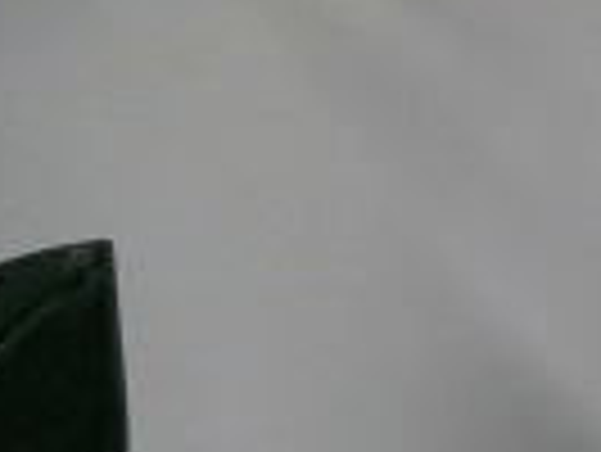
The point at (458, 38) vs the point at (481, 422): is the first one farther from the camera?
Answer:
Yes.
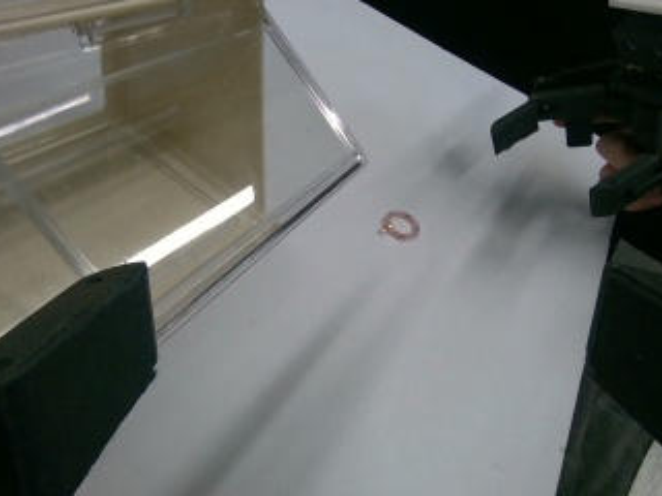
The point at (596, 445) vs the point at (563, 424): is the first one farther from the camera?
Answer:
Yes.
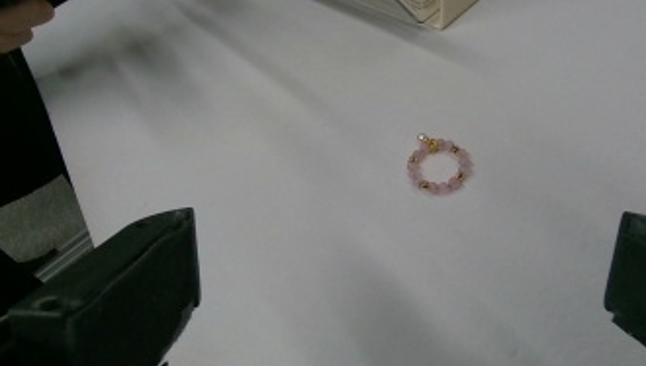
The point at (106, 249) vs the point at (598, 282): is the first one farther from the camera?
Answer:
No.
